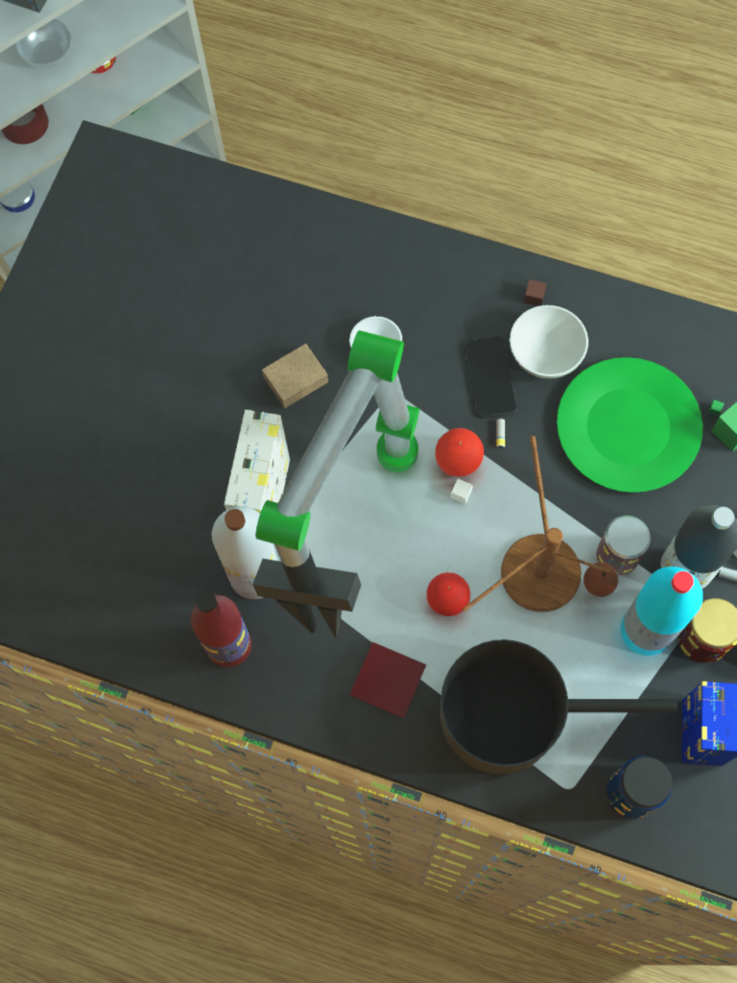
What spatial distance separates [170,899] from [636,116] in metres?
2.318

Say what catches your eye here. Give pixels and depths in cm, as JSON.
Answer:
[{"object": "pot", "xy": [514, 706], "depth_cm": 225.3}, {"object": "battery", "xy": [500, 433], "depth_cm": 240.0}]

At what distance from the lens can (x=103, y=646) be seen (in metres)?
2.303

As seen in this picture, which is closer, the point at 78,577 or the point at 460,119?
the point at 78,577

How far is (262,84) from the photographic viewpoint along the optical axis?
372.2 cm

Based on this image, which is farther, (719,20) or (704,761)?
(719,20)

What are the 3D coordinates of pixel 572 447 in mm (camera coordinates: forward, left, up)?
(2388, -356, 76)

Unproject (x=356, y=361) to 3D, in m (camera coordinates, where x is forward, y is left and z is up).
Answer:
(1.761, 0.015, 0.167)

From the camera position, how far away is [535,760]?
85.12 inches

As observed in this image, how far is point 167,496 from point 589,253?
5.241 feet

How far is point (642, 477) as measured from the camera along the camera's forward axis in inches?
93.33

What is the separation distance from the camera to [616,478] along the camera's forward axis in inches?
93.29

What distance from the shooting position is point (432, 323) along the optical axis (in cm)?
248.8

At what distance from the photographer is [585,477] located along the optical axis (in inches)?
93.90

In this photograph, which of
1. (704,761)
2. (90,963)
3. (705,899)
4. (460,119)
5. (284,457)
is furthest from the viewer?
(460,119)

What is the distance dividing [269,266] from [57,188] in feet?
1.444

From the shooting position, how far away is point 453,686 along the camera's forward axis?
2265mm

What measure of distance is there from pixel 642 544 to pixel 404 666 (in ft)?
1.443
